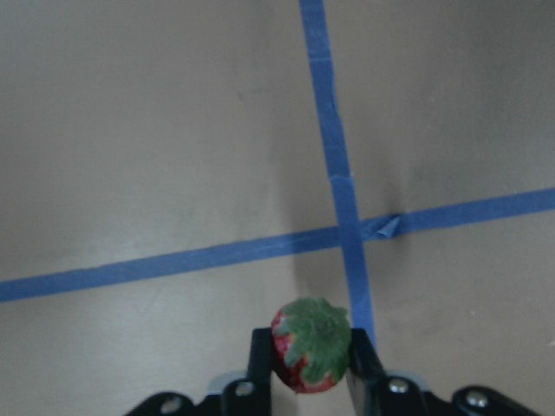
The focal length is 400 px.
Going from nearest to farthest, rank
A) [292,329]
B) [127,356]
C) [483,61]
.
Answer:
[292,329]
[483,61]
[127,356]

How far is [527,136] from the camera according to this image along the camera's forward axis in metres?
0.179

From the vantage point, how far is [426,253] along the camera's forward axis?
188mm

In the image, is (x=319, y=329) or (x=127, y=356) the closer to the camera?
(x=319, y=329)

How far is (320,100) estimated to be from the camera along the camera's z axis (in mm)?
177

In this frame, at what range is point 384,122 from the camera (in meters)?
0.179

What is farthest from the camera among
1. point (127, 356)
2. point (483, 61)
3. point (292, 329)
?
point (127, 356)

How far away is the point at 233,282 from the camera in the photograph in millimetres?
190

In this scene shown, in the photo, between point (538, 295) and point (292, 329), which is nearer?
point (292, 329)

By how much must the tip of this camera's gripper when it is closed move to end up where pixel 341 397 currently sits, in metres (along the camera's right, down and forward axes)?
(0.019, 0.035, 0.039)

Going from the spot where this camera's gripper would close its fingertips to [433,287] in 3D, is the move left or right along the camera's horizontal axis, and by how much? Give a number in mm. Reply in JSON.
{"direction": "right", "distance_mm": 61}

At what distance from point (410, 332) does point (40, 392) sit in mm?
184

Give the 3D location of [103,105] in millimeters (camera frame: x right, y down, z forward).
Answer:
(-77, -46, 177)

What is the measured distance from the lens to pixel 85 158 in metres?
0.181

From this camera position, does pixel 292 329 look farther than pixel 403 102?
No

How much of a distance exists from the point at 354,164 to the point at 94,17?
0.129 m

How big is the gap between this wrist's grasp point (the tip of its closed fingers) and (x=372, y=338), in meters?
0.047

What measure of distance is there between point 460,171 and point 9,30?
207mm

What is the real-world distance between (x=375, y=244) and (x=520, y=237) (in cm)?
6.8

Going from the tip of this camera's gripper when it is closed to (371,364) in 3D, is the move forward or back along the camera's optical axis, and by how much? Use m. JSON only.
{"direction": "back", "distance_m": 0.032}

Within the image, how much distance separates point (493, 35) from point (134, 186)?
17.1 centimetres

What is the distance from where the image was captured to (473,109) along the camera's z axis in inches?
6.99

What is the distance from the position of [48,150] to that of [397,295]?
17.4 centimetres

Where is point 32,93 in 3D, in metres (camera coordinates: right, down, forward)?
(-0.108, -0.051, 0.177)

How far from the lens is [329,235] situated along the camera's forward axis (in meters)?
0.186

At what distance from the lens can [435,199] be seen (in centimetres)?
18.4

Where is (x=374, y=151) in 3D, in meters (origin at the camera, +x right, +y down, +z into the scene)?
(0.043, -0.026, 0.180)
